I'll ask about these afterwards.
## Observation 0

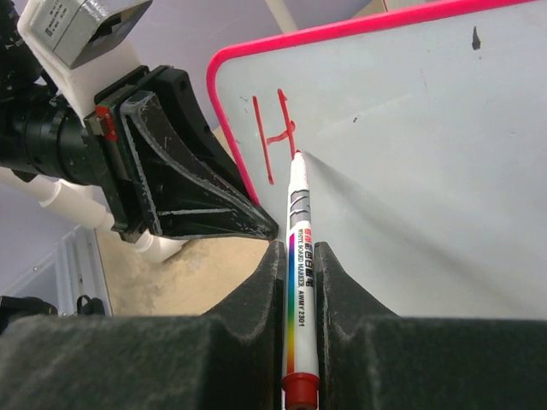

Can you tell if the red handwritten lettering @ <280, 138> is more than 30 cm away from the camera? nope
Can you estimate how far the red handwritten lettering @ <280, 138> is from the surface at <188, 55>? 48.4 cm
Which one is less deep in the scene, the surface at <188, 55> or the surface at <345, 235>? the surface at <345, 235>
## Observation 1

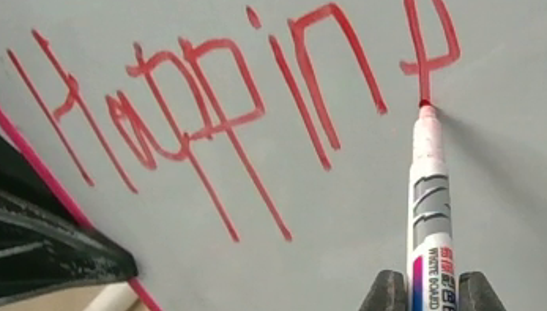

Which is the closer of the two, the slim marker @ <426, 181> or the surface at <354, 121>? the slim marker @ <426, 181>
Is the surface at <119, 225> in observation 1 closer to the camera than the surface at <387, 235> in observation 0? nope
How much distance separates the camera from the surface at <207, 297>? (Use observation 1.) 30.8 cm
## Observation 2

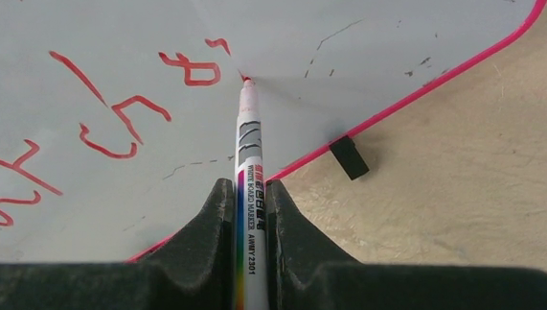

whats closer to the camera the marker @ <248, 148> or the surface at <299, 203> the marker @ <248, 148>
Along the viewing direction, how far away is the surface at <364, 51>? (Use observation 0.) 16.0 cm
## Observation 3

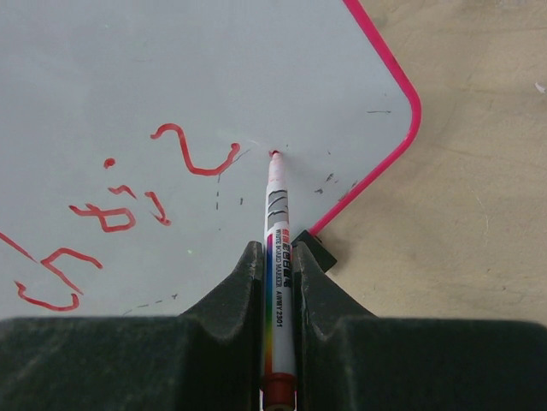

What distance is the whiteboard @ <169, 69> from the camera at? 16.6 cm
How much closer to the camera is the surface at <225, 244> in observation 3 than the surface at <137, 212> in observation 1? 7.8 cm
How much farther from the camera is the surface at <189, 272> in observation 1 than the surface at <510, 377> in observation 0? 27.5 cm
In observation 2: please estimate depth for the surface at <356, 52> 19.8 cm
